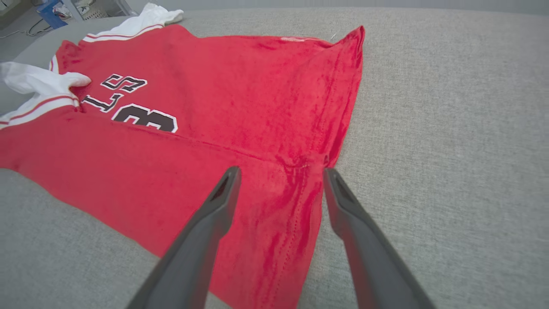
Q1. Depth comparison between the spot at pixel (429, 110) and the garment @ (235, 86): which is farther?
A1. The garment @ (235, 86) is more distant.

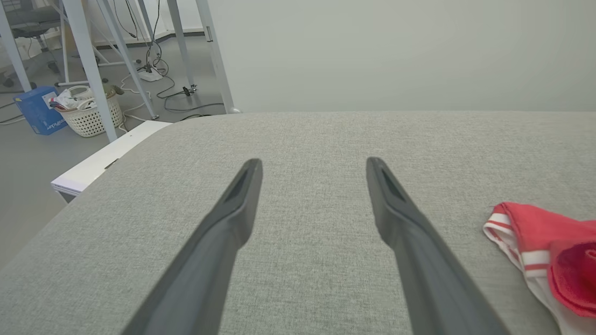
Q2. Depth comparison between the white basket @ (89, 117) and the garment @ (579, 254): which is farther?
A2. The white basket is more distant.

